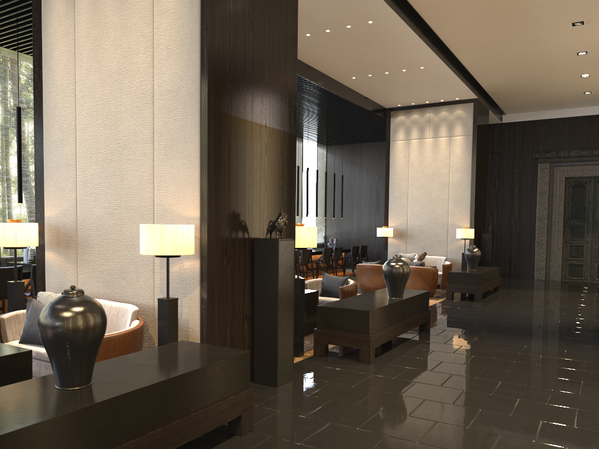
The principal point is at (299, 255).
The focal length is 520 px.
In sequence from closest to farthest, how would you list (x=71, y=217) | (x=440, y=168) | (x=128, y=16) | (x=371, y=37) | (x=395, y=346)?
(x=128, y=16)
(x=71, y=217)
(x=395, y=346)
(x=371, y=37)
(x=440, y=168)

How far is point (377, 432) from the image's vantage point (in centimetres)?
331

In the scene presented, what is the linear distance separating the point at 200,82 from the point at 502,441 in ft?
10.5

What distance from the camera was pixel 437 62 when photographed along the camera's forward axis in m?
8.93

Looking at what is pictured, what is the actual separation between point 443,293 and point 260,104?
24.0 feet

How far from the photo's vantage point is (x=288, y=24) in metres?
4.67

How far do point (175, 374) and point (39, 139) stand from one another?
3.24 m

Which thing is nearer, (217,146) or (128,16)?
(217,146)

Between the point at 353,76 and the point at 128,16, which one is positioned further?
the point at 353,76

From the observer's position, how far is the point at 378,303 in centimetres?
542

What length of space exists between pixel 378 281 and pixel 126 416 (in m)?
8.03

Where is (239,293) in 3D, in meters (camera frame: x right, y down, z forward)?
(-0.49, 0.31, 4.19)

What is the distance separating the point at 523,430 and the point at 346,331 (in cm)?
202

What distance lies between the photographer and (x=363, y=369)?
15.7 ft

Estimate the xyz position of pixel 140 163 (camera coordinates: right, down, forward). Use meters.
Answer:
(-1.28, -0.74, 4.18)

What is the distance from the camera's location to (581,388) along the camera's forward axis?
169 inches

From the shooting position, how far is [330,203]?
54.7 feet

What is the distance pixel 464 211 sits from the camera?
1159cm

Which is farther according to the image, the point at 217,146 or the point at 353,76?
the point at 353,76

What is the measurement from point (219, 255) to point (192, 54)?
1514 mm

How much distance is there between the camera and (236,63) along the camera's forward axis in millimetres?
4039

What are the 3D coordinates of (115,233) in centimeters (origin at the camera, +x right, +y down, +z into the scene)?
(-155, -18, 437)

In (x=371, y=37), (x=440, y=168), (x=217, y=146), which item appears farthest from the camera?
(x=440, y=168)
